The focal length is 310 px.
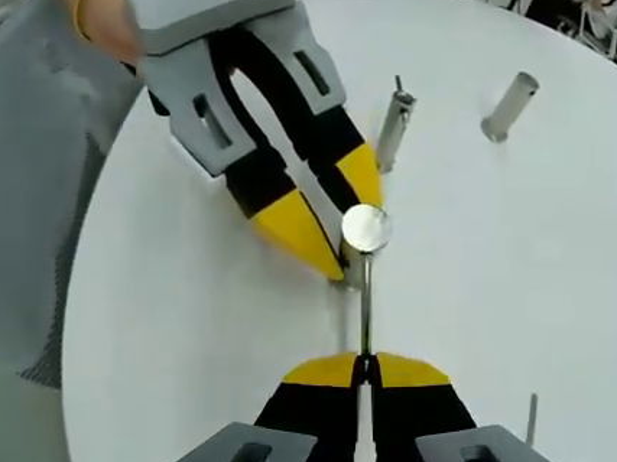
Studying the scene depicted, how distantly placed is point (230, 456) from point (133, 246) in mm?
169

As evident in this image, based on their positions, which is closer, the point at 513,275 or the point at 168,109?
the point at 168,109

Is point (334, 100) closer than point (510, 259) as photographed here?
Yes

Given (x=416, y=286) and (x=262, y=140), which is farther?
(x=416, y=286)

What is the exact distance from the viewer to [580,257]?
0.172 meters

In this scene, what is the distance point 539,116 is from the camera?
0.234 m

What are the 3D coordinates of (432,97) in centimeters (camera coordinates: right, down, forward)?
(10.6, -11.8, 23.4)

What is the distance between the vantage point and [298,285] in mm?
172

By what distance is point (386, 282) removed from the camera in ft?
0.563

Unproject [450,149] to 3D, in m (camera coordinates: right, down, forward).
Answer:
(0.107, -0.063, 0.211)

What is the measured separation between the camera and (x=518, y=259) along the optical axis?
6.88 inches

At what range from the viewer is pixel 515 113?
0.185 m

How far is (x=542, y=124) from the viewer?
0.228 meters

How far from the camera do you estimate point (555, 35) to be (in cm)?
33.3

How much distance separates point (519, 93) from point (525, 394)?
21.4 cm

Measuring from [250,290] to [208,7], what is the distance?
0.468 feet

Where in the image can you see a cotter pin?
[364, 299]

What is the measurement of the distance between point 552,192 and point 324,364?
0.235 meters
